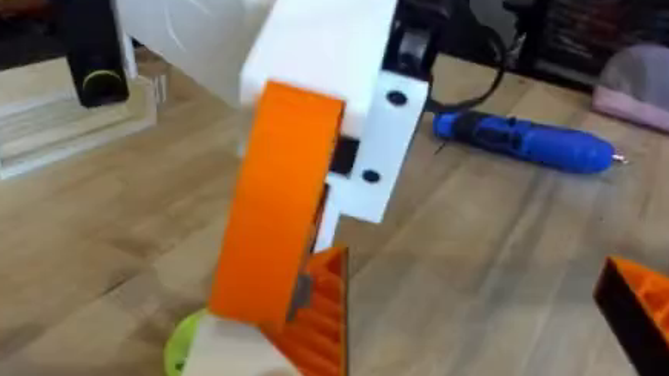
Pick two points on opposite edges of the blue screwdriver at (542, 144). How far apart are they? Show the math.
True span: about 24.8 cm
Edges: (433, 123), (625, 161)
Apparent span = sqrt((625 - 433)^2 + (161 - 123)^2) = 196 px
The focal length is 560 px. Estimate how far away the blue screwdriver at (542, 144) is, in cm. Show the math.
Depth = focal length * true span / apparent span = 560 * 24.8 / 196 = 70.9 cm
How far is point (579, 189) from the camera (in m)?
0.639
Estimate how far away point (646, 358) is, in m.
0.149
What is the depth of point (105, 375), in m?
0.360
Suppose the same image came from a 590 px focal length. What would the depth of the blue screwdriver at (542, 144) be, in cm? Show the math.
Depth = focal length * true span / apparent span = 590 * 24.8 / 196 = 74.7 cm
